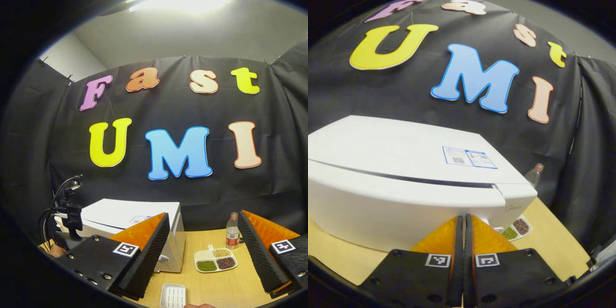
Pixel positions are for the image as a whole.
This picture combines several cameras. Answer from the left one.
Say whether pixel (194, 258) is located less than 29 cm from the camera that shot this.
No.
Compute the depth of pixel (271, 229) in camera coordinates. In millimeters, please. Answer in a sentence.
Relative to the camera, pixel (271, 229) sits at a depth of 66 mm.
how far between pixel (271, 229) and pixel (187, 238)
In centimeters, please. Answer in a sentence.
In the real scene, pixel (271, 229) and pixel (187, 238) are separated by 62.8 cm, point to point.
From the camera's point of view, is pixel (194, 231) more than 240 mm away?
Yes.
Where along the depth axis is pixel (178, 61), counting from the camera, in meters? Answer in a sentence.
The z-distance from the camera to pixel (178, 61) is 0.812 m.
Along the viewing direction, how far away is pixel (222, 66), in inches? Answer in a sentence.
The distance between the lens and pixel (222, 66) is 28.7 in.
